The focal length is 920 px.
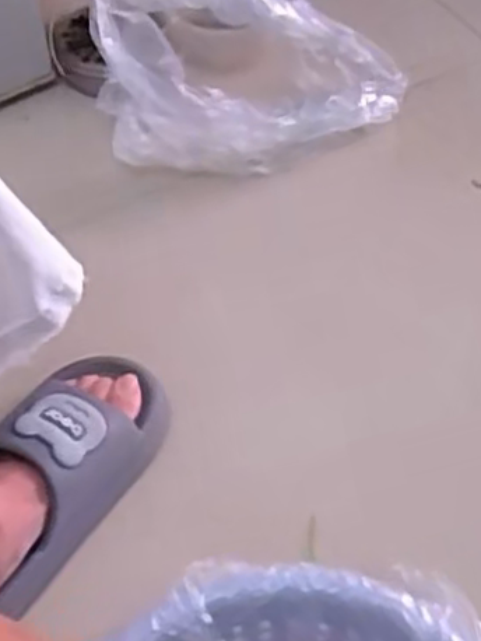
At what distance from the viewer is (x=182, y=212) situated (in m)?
0.983

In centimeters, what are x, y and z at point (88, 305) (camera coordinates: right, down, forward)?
(-15.0, -1.7, 91.4)

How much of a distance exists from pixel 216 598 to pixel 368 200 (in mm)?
576

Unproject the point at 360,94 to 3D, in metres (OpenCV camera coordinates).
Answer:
(0.129, -0.243, 0.968)

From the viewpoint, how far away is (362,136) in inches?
41.71

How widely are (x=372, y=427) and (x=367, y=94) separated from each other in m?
0.360

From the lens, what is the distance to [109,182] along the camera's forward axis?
3.246 ft

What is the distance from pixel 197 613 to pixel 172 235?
52.3 cm

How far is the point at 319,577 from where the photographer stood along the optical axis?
51.7 cm

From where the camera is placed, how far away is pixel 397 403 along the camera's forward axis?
86.4 centimetres

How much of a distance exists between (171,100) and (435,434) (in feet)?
1.332

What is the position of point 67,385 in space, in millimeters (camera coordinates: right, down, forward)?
(-150, 54, 814)

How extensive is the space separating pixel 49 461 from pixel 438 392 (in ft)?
1.165

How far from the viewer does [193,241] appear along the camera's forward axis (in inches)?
37.90

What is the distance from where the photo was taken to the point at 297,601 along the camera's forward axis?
519mm

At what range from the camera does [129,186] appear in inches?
38.98

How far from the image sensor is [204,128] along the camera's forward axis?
924mm

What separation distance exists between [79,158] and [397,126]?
0.372 meters
